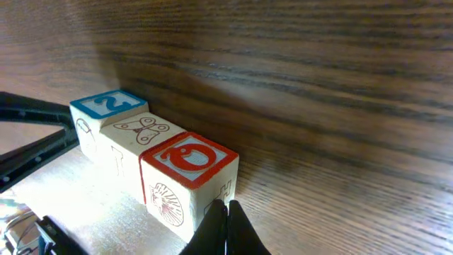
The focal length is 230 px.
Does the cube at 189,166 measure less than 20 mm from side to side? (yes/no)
No.

